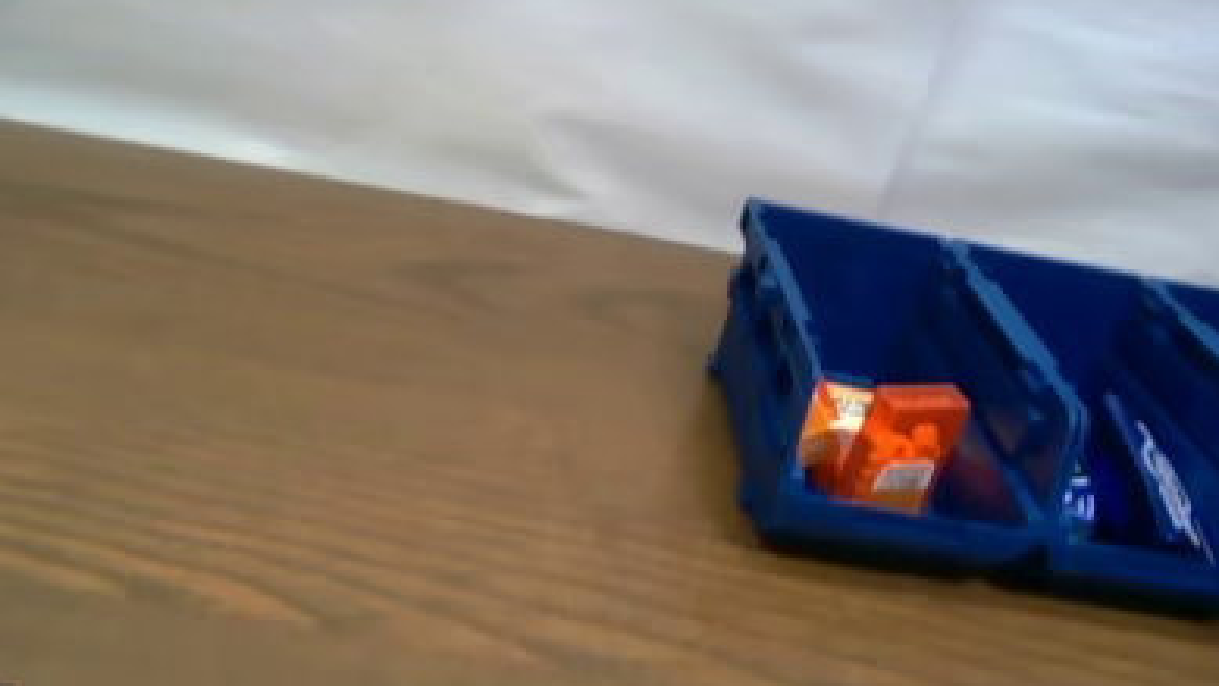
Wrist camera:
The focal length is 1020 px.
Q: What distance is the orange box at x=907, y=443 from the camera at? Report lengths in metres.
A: 0.379 meters
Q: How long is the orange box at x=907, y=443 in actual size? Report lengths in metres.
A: 0.050 meters
